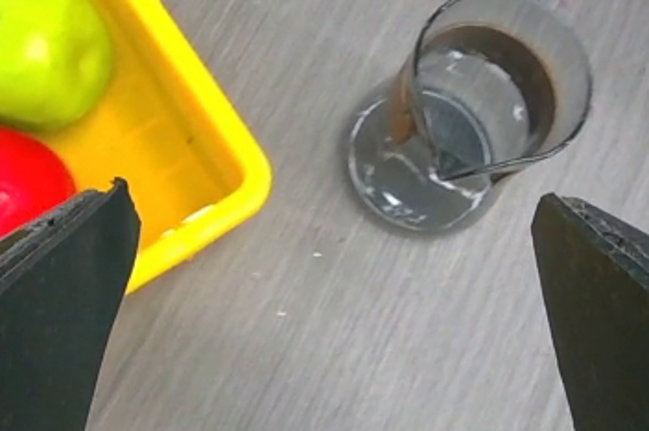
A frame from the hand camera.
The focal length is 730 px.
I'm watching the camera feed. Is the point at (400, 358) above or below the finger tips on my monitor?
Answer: below
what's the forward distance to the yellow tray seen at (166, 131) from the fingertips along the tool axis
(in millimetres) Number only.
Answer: 157
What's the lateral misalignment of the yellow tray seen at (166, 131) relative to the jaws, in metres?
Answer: left: 0.091
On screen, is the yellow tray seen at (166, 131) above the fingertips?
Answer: yes
